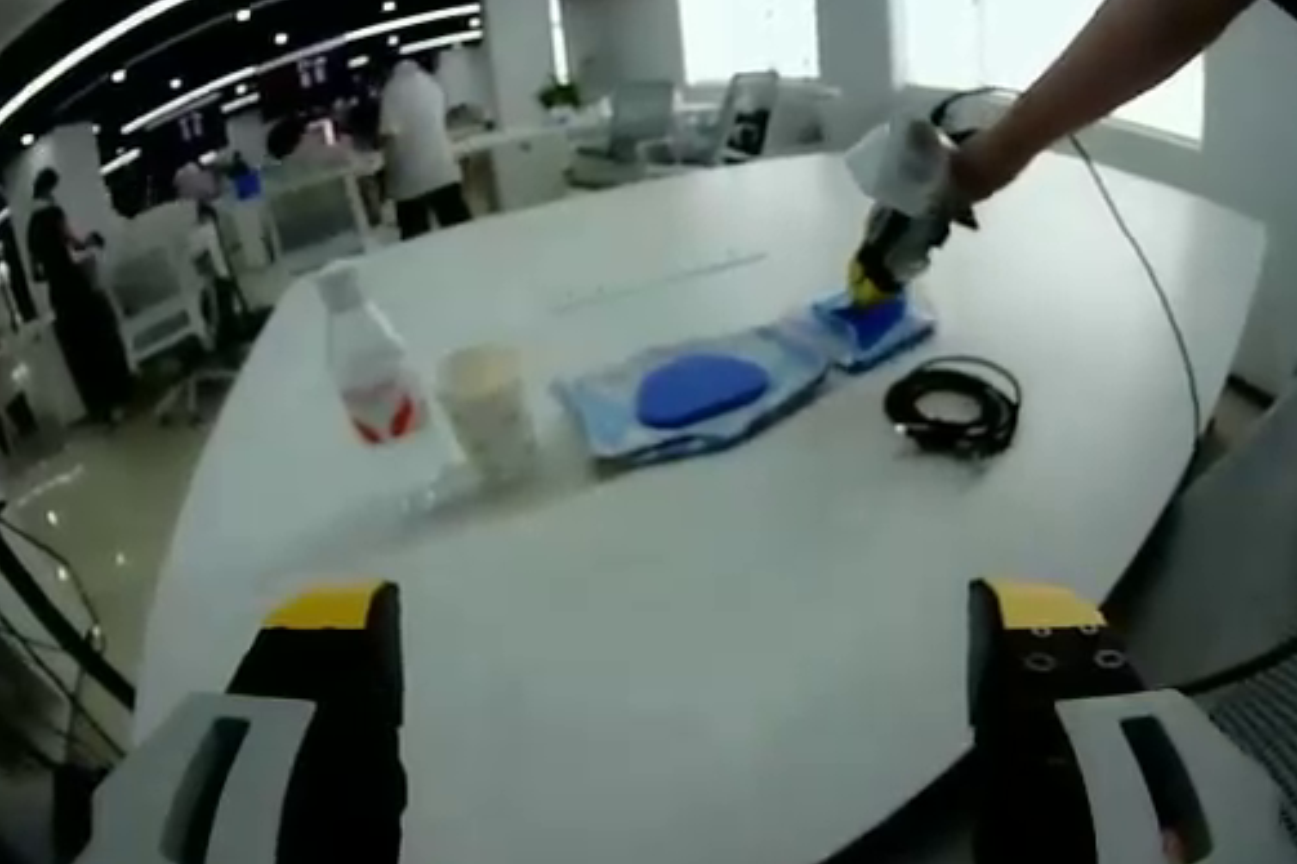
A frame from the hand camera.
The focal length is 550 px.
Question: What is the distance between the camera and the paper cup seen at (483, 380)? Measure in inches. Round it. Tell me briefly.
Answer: Approximately 13 inches.

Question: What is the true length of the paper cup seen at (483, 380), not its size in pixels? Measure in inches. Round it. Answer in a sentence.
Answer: I'd say 4 inches.

